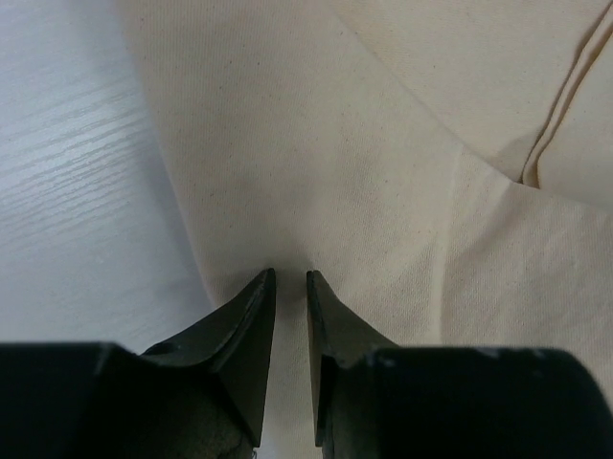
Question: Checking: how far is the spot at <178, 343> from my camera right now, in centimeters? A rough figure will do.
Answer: 8

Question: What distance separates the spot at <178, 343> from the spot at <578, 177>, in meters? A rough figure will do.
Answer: 0.19

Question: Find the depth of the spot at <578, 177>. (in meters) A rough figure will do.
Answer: 0.18

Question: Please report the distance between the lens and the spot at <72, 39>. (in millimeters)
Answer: 112

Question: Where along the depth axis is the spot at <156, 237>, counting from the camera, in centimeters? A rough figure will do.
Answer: 14

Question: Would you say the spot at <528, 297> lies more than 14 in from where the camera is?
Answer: Nope

